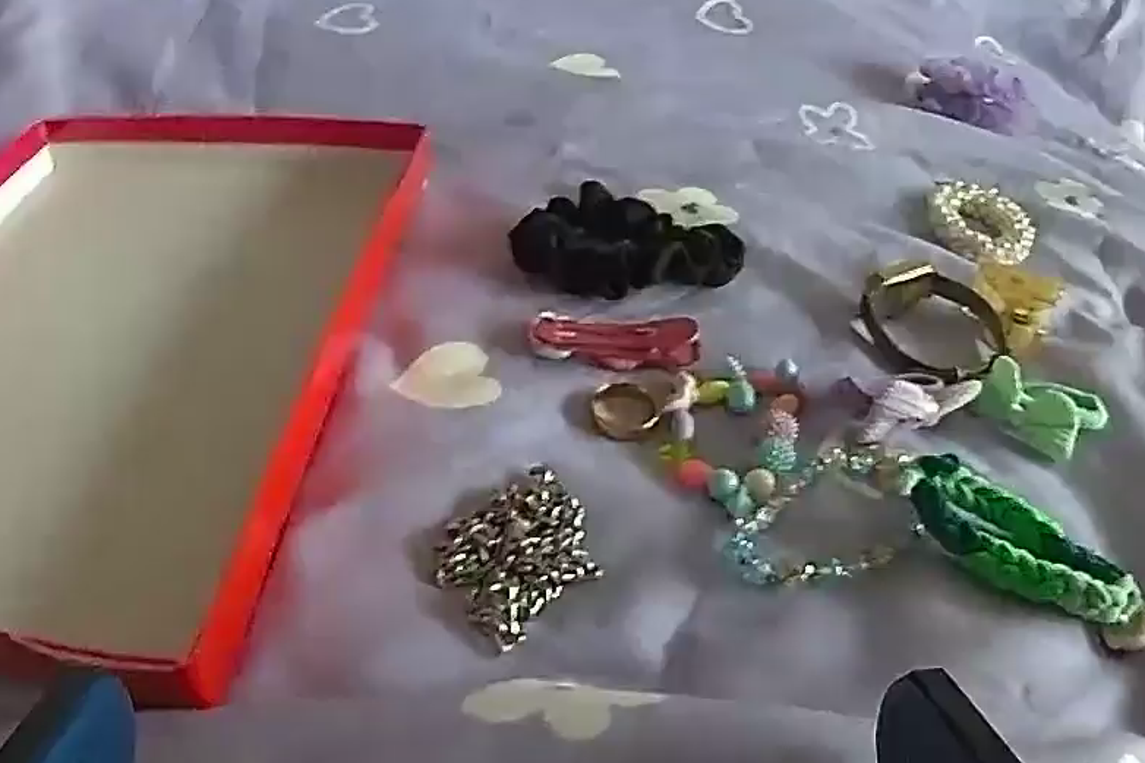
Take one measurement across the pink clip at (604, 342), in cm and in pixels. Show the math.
Actual size ≈ 5.8 cm
Opposite edges: (527, 340), (698, 345)
Apparent size = √((698 - 527)² + (345 - 340)²) = 171 px
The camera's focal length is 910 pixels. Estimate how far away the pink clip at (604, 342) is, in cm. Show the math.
Distance = focal length · actual size / apparent size = 910 · 5.8 / 171 = 30.9 cm
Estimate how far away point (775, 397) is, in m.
0.30
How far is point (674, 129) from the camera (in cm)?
42.9
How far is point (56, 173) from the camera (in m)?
0.41
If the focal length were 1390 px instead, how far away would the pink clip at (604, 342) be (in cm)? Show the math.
Distance = focal length · actual size / apparent size = 1390 · 5.8 / 171 = 47.1 cm
